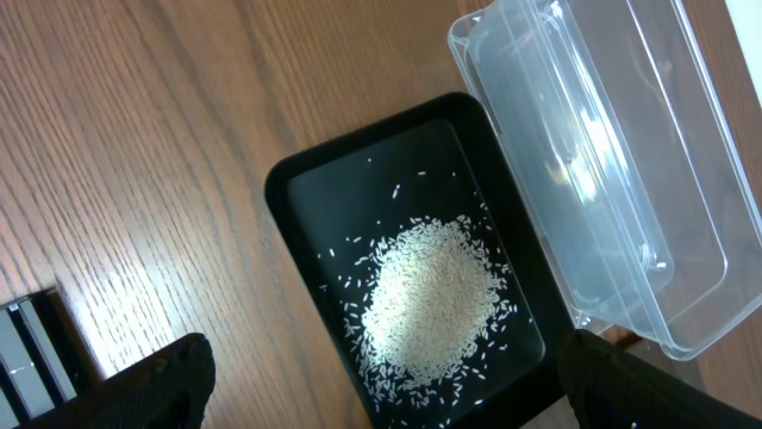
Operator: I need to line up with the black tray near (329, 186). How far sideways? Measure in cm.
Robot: 4.4cm left, roughly.
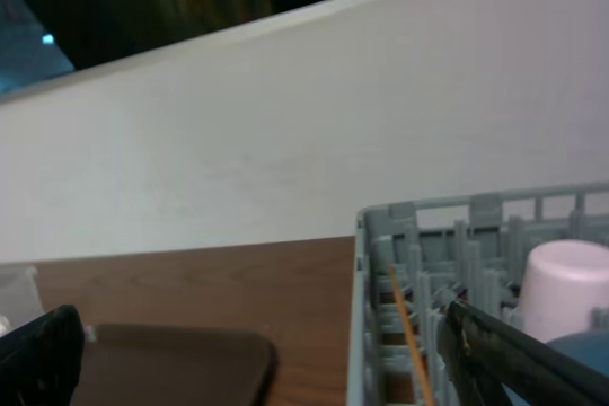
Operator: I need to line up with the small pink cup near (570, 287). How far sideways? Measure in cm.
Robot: 22.5cm right, roughly.
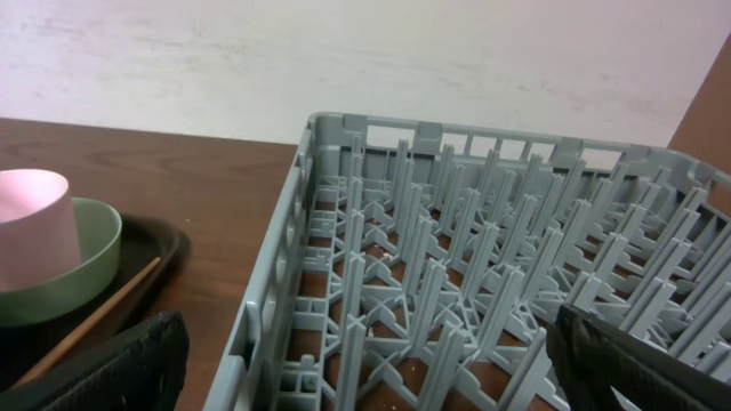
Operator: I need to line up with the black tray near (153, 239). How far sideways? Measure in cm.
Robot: 20.6cm left, roughly.
